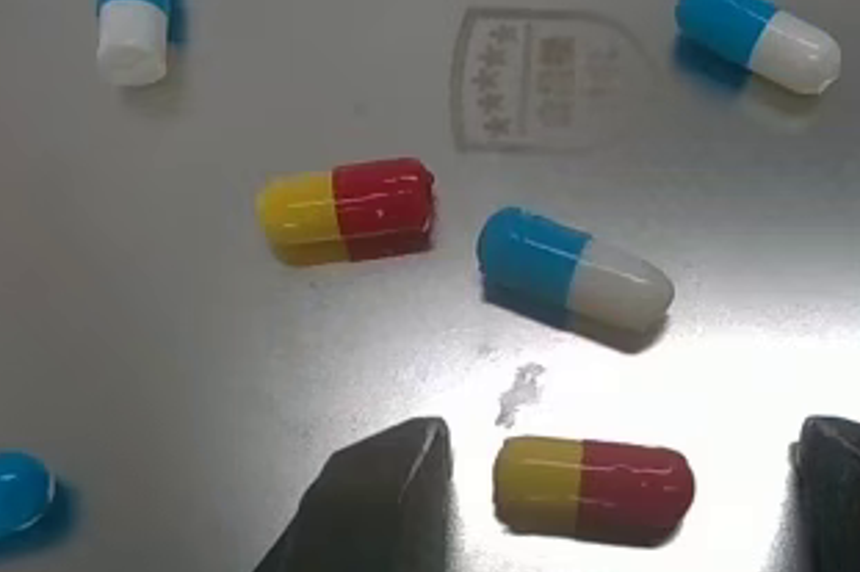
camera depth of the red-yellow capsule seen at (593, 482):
10 centimeters
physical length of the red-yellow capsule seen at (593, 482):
2 centimeters
